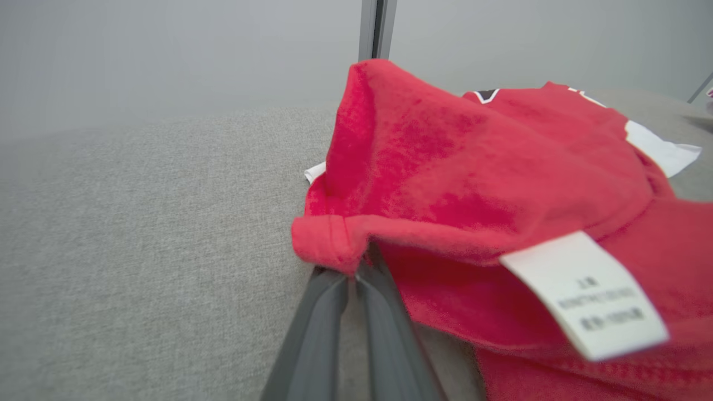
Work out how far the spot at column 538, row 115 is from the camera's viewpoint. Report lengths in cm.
17.9 centimetres
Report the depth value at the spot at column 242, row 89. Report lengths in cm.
54.7 centimetres
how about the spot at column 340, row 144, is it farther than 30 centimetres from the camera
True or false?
False
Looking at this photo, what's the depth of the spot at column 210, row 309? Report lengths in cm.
12.2 centimetres
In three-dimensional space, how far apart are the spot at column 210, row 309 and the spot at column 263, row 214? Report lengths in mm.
61 millimetres
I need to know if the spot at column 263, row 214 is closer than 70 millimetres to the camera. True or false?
False
